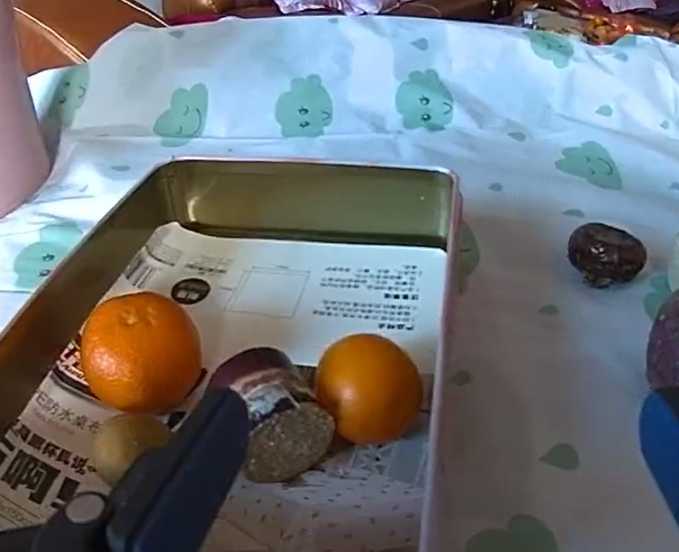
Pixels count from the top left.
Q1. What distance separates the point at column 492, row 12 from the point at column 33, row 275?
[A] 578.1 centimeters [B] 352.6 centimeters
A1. B

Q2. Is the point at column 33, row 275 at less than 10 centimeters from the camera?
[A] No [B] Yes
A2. A

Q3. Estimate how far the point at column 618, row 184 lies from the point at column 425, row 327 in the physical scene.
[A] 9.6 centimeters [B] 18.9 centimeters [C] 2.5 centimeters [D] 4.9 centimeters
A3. B

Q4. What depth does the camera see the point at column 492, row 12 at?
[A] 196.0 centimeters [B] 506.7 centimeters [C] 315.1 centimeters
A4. C

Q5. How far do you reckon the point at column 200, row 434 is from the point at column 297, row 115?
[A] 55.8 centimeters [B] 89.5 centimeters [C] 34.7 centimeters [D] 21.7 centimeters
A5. C

